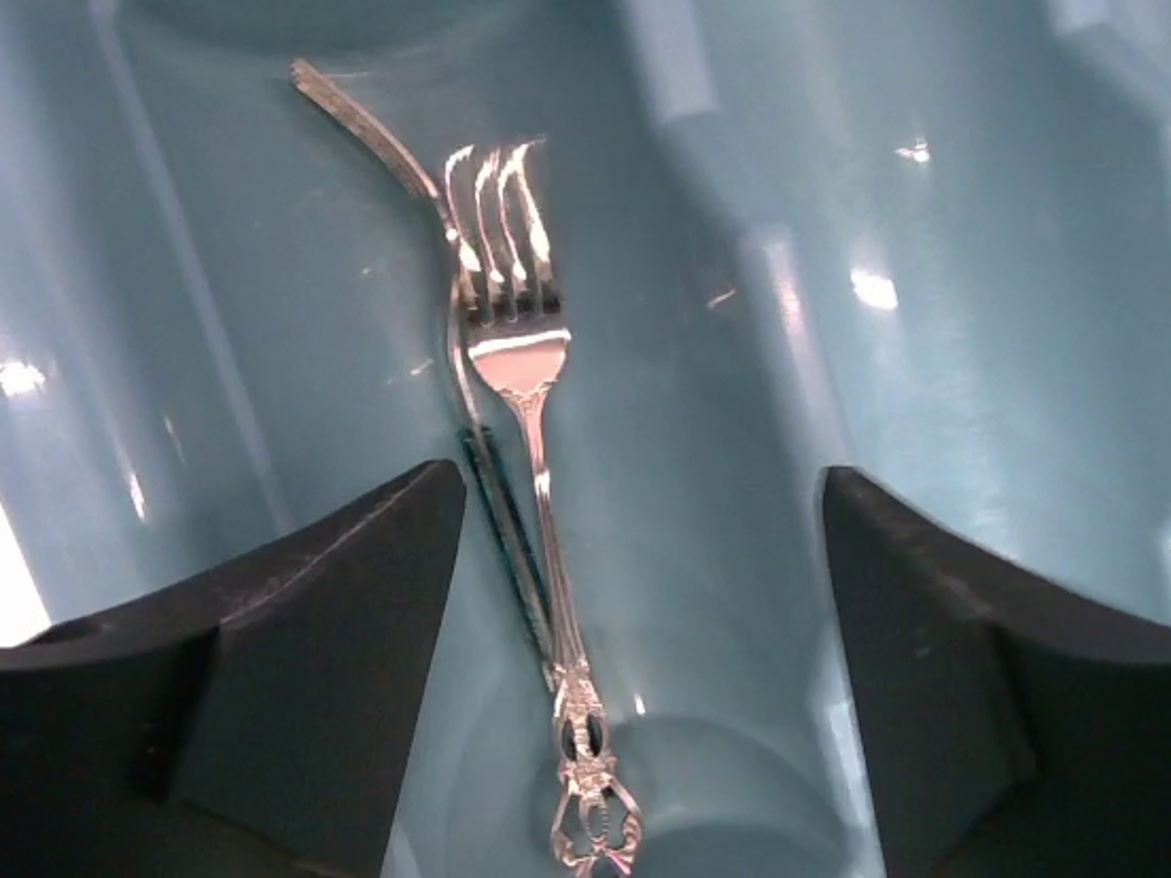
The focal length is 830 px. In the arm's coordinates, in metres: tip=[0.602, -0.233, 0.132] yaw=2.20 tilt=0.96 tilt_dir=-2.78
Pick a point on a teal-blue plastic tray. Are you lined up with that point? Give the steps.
Teal-blue plastic tray: pixel (796, 321)
Spot straight below the gripper: (551, 457)
Offset right in the picture ≈ 0.039 m
Offset up in the picture ≈ 0.031 m
Picture right, in the arm's axes = (cos(yaw), sin(yaw)) = (cos(2.20), sin(2.20)) = (-0.589, 0.808)
Picture up, in the arm's axes = (-sin(yaw), cos(yaw)) = (-0.808, -0.589)
Move = offset right × picture right + offset up × picture up = 0.039 × (-0.589, 0.808) + 0.031 × (-0.808, -0.589) = (-0.048, 0.013) m
New position = tip + move = (0.602, -0.233) + (-0.048, 0.013) = (0.554, -0.220) m
Length of the move = √((-0.048)² + 0.013²) = 0.050 m
Lined up (within 0.02 m)? 0.050 ≥ 0.02, so no
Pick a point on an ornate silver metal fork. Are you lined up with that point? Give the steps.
Ornate silver metal fork: pixel (527, 363)
Spot straight below the gripper: (551, 457)
Offset right in the picture ≈ -0.007 m
Offset up in the picture ≈ 0.025 m
Picture right, in the arm's axes = (cos(yaw), sin(yaw)) = (cos(2.20), sin(2.20)) = (-0.589, 0.808)
Picture up, in the arm's axes = (-sin(yaw), cos(yaw)) = (-0.808, -0.589)
Move = offset right × picture right + offset up × picture up = -0.007 × (-0.589, 0.808) + 0.025 × (-0.808, -0.589) = (-0.016, -0.020) m
New position = tip + move = (0.602, -0.233) + (-0.016, -0.020) = (0.586, -0.253) m
Length of the move = √((-0.016)² + (-0.020)²) = 0.026 m
Lined up (within 0.02 m)? 0.026 ≥ 0.02, so no
